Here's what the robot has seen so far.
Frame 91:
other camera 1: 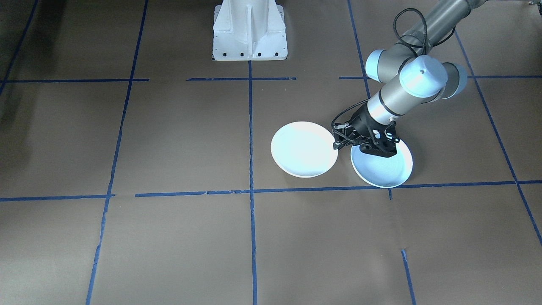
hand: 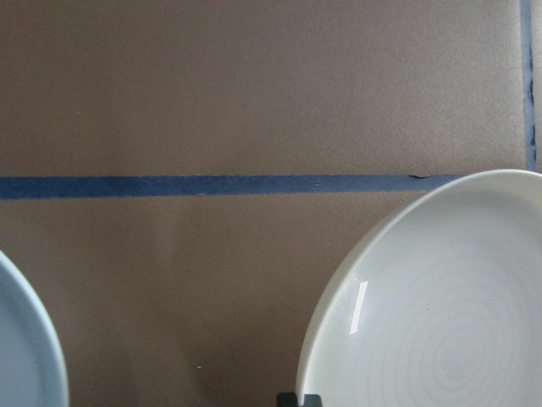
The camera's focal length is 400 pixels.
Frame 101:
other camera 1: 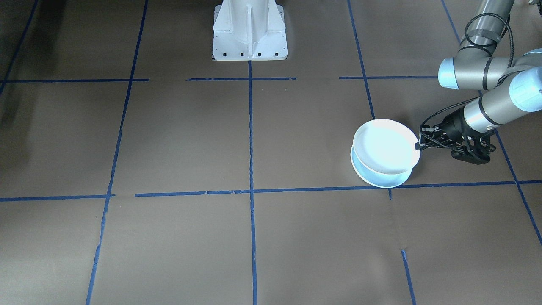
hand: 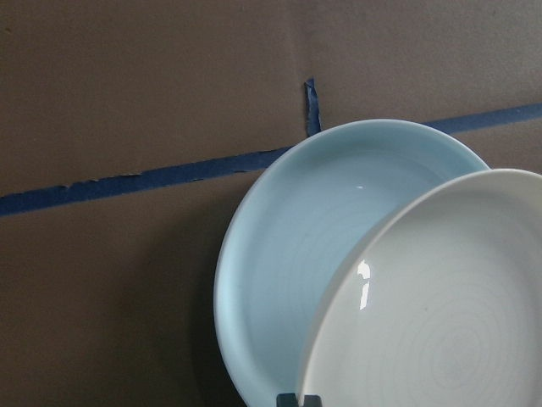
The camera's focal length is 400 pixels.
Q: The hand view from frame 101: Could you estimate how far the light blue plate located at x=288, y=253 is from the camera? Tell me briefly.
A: I'd say 21.8 cm.
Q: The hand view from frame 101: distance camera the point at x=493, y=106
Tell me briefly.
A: Maybe 25.6 cm.
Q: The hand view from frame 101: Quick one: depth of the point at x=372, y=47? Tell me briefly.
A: 23.4 cm or so.
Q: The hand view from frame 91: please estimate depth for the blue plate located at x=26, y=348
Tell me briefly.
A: Somewhere near 16.5 cm.
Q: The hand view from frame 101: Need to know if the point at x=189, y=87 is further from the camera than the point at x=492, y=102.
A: nope
